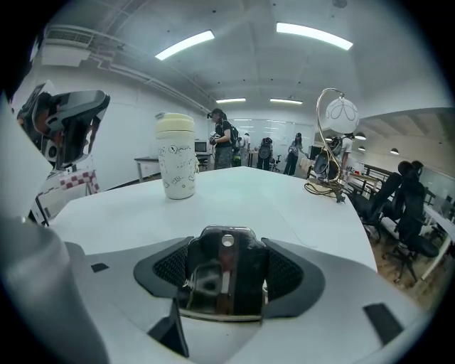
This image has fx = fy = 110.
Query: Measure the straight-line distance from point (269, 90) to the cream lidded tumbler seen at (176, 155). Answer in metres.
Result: 5.24 m
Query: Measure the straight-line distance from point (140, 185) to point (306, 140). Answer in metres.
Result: 5.79 m
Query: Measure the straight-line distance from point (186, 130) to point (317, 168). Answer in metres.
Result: 2.14 m
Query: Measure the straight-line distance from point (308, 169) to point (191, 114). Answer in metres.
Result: 5.14 m
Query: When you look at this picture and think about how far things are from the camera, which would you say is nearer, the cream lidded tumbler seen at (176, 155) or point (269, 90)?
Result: the cream lidded tumbler seen at (176, 155)
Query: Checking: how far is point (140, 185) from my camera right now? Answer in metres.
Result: 0.31 m
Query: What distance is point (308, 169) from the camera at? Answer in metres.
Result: 3.28 m
